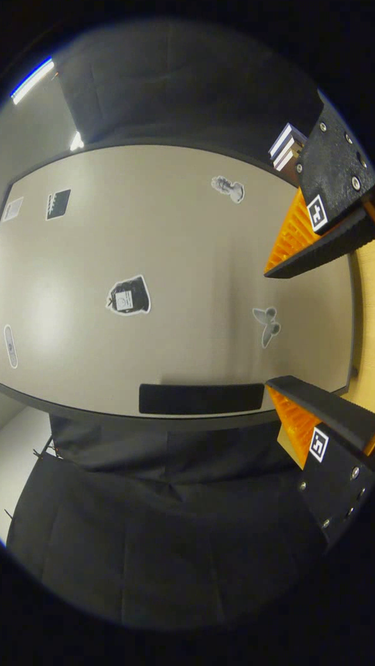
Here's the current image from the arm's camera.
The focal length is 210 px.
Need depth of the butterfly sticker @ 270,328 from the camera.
9.3 inches
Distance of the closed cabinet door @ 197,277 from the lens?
8.5 inches
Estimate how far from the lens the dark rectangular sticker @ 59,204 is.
7.0 inches
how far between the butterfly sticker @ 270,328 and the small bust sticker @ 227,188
7.4 inches
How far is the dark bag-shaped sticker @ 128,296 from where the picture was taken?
8.0 inches
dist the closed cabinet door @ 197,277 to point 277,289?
4.7 inches
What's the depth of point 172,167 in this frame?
8.0 inches
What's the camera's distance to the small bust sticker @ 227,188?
8.6 inches
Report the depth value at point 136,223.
7.9 inches
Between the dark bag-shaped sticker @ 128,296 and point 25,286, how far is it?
6.3 inches
